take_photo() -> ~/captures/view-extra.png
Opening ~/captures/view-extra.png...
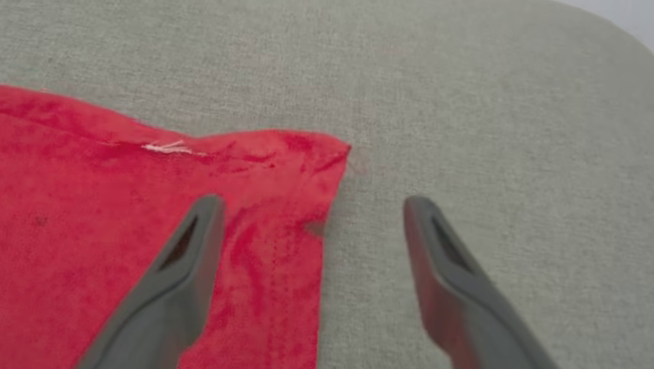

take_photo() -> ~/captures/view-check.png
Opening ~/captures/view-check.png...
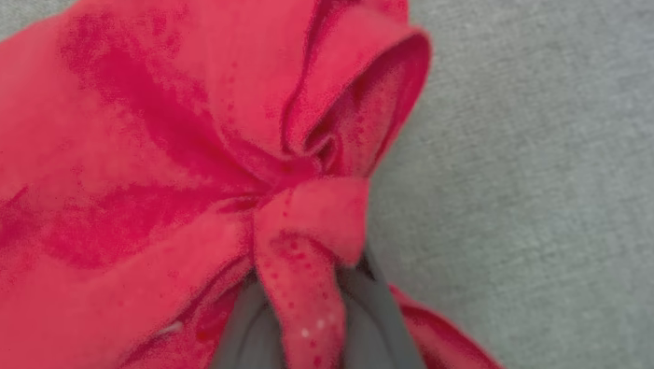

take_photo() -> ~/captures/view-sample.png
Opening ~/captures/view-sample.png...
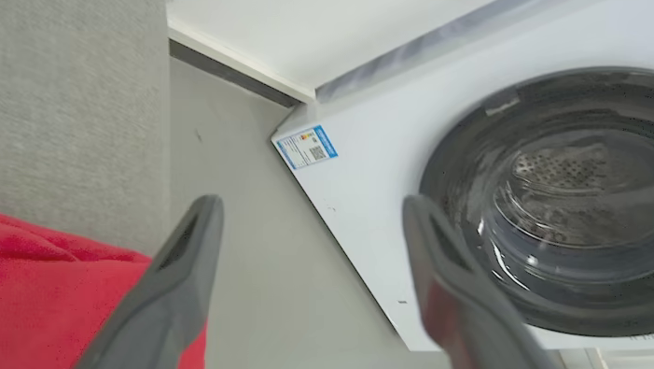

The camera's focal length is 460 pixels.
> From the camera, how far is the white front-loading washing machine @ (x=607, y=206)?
Around 25.6 in.
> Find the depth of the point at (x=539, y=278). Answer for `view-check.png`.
Maybe 4.7 in.
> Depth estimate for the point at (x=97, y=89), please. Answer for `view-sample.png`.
It's 9.9 in away.
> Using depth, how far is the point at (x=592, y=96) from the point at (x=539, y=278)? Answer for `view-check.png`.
roughly 2.1 in
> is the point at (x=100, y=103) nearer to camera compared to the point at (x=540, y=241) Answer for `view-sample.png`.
Yes
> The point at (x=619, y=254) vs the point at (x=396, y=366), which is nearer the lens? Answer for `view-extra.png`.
It's the point at (x=396, y=366).
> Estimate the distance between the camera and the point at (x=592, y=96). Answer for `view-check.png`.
Its depth is about 5.2 in.
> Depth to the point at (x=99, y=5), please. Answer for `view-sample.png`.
That's 10.7 in.
